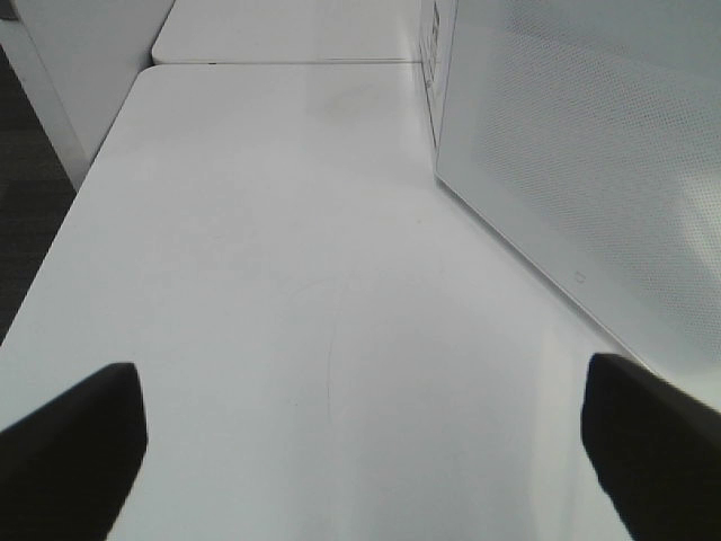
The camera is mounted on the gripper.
### Note to self: check how much farther the point at (x=212, y=71) is from the camera than the point at (x=650, y=273). A rough figure will do.
32 cm

### Note to self: check how much farther the point at (x=581, y=290) is from the camera than the point at (x=656, y=476). A rough figure will do.
33 cm

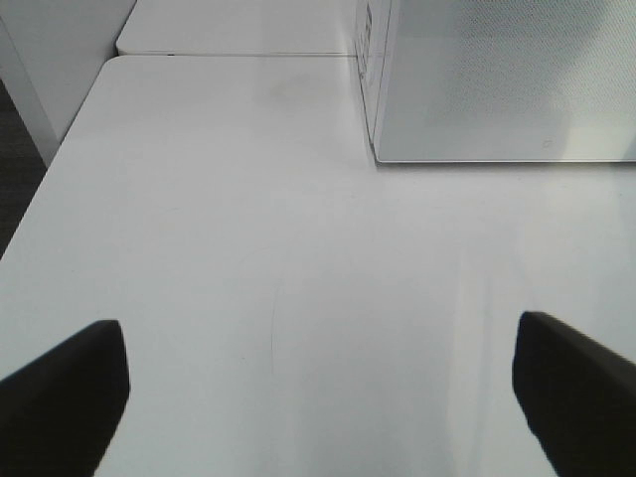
### Note to self: check how much farther the point at (x=229, y=60) is from the camera than the point at (x=518, y=105). A rough figure will do.
22 cm

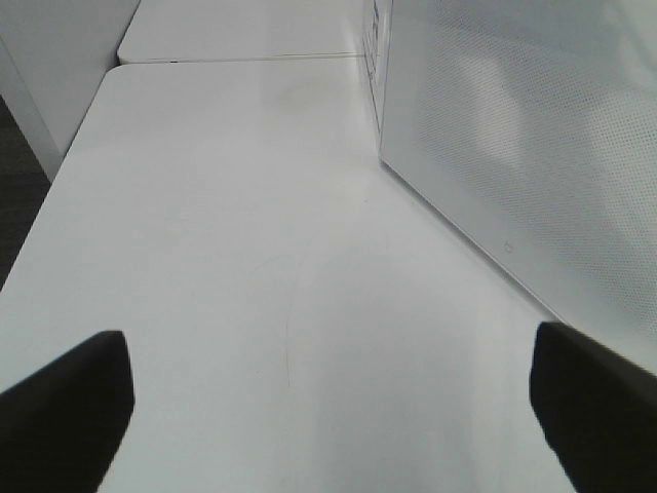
### Note to self: check how much farther the point at (x=517, y=267) is from the camera than the point at (x=369, y=465). A rough figure will do.
9 cm

